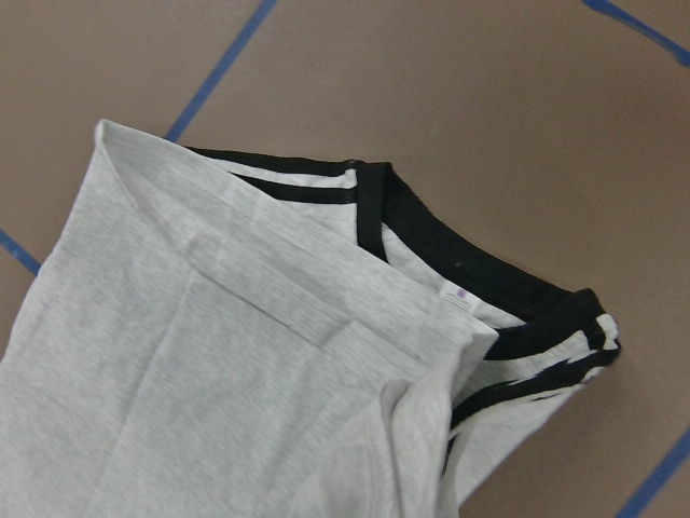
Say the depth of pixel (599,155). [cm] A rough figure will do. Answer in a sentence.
Its depth is about 32 cm.

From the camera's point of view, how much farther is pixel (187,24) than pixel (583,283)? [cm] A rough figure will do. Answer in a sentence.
Pixel (187,24) is 5 cm farther back.

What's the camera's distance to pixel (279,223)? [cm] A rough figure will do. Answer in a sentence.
Its depth is about 35 cm.

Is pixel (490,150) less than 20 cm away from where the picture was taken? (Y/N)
N

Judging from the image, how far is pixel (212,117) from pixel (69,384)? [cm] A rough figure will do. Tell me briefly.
About 23 cm apart.

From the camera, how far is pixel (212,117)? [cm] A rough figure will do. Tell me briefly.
Around 37 cm.

